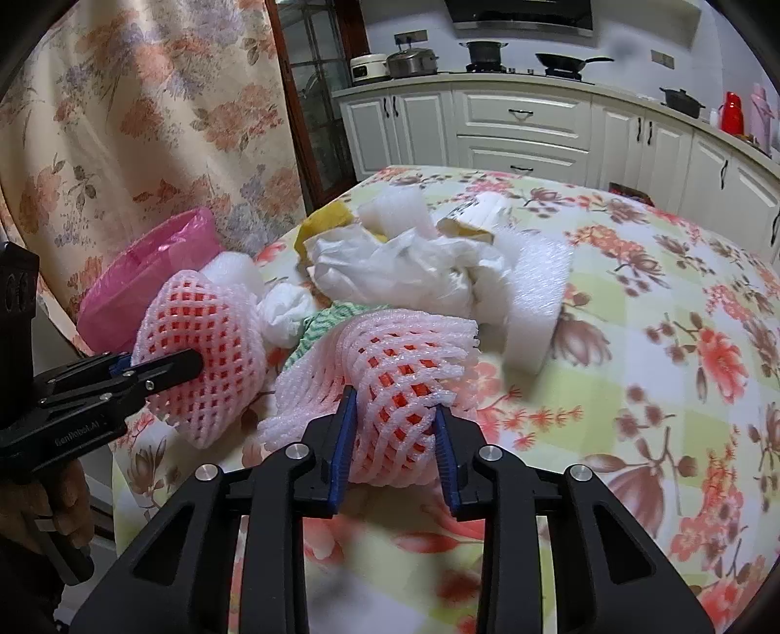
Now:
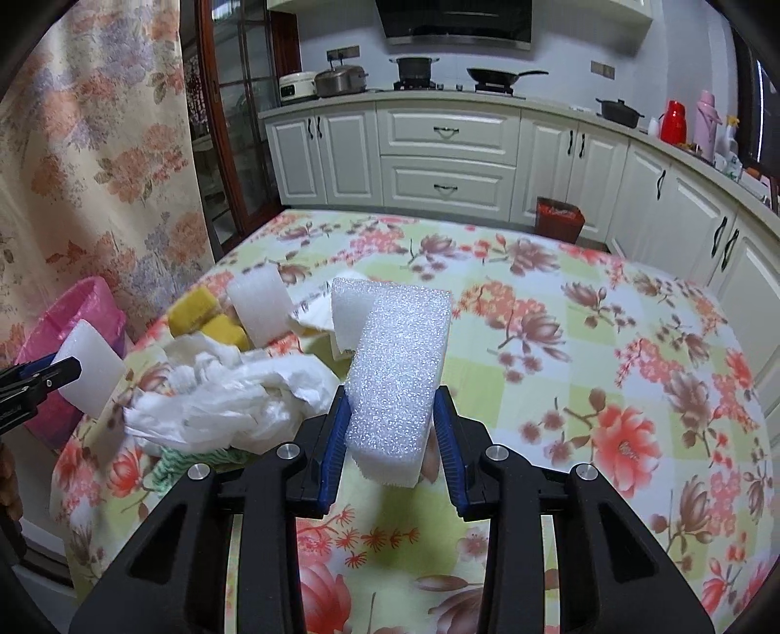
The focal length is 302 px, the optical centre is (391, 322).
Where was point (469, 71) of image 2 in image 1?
[538, 56]
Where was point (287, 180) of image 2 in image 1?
[363, 157]
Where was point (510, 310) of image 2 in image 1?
[617, 246]
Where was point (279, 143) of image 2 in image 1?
[354, 122]
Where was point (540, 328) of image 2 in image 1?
[644, 262]
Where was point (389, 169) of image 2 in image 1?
[466, 149]
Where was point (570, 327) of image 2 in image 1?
[666, 266]
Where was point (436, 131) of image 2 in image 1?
[511, 113]
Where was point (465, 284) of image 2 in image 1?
[577, 223]
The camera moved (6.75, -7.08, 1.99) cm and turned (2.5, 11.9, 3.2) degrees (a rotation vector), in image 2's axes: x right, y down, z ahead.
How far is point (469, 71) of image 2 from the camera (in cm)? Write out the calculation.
Same point in image 1: (538, 56)
Lens distortion: too large to triangulate
Depth by eye ≈ 117.2 cm
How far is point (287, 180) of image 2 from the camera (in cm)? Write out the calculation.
Same point in image 1: (363, 157)
Lens distortion: too large to triangulate
Depth by eye ≈ 173.1 cm
